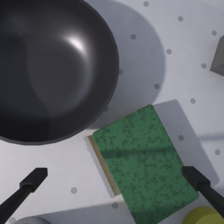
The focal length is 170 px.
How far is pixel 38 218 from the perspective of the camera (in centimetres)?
18.6

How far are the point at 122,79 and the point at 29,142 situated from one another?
0.126m

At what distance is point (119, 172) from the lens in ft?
0.568

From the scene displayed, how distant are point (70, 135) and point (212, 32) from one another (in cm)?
23.1

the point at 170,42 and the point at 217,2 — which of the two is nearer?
the point at 170,42

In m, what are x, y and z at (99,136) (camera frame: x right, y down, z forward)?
(-0.013, 0.025, 0.175)

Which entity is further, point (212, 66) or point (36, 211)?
point (212, 66)

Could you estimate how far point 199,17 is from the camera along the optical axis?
9.25 inches

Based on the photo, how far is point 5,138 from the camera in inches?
5.93

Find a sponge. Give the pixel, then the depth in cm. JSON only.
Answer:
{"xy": [145, 166], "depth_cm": 17.6}

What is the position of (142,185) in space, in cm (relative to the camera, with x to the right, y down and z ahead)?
(3.0, 7.4, 17.4)

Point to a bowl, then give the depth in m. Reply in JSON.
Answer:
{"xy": [53, 69], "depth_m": 0.204}

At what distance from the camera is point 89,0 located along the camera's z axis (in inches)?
8.76

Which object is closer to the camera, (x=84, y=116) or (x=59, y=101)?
(x=84, y=116)

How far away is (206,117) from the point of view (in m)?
0.220

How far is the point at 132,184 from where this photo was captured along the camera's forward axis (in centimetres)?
17.3

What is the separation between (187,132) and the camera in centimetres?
21.6

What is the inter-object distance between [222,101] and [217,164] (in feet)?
0.263

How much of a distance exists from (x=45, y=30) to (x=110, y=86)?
106 millimetres
